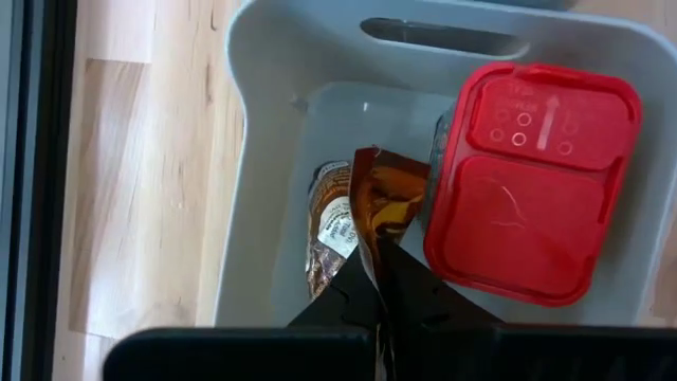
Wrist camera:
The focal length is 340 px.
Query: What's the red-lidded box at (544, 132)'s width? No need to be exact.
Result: 46 millimetres, roughly.
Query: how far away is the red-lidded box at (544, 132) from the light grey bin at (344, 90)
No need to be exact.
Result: About 112 millimetres, straight-line.
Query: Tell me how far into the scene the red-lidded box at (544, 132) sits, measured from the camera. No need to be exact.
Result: 93 millimetres, roughly.
